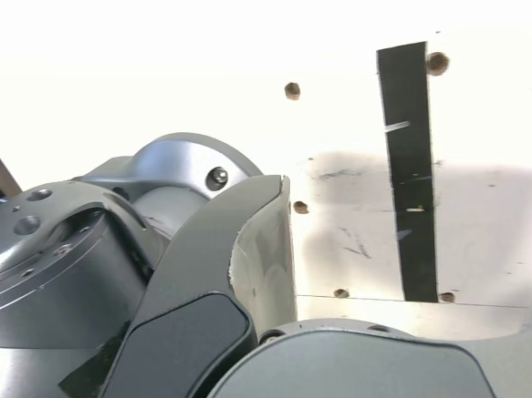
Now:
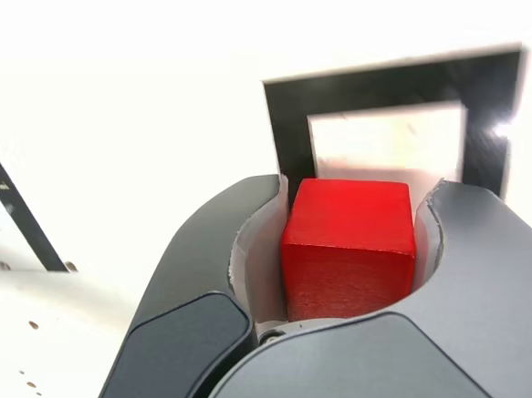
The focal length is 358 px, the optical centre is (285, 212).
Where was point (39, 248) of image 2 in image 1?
[413, 277]
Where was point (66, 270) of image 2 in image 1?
[435, 300]
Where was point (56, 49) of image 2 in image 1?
out of view
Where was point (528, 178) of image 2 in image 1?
out of view
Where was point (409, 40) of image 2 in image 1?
out of view
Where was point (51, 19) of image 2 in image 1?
out of view
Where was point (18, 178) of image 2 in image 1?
[447, 202]
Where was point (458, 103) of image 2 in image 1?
out of view
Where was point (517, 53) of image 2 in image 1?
out of view
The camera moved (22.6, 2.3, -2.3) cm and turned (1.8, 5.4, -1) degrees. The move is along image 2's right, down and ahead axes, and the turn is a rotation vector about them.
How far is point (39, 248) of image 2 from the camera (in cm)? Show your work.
Match in image 1: (413, 277)
Lens distortion: small
With the camera's turn undone = (413, 277) rotated by (-1.8, -5.4, 1) degrees = (376, 289)
Shift in x = 376 - 39 = 337 px
Pixels from centre = 376 - 285 = 91 px
Depth = (focal length · move right - pixels from centre · move ahead) / shift = (358 · 22.6 - 91 · (-2.3)) / 337 = (8090.8 - (-209.3)) / 337 = 8300.1 / 337 = 24.6 cm
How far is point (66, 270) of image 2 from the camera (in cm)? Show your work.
Match in image 1: (435, 300)
Lens distortion: small
With the camera's turn undone = (435, 300) rotated by (-1.8, -5.4, 1) degrees = (396, 311)
Shift in x = 396 - 66 = 330 px
Pixels from centre = 396 - 285 = 111 px
Depth = (focal length · move right - pixels from centre · move ahead) / shift = (358 · 22.6 - 111 · (-2.3)) / 330 = (8090.8 - (-255.3)) / 330 = 8346.1 / 330 = 25.3 cm
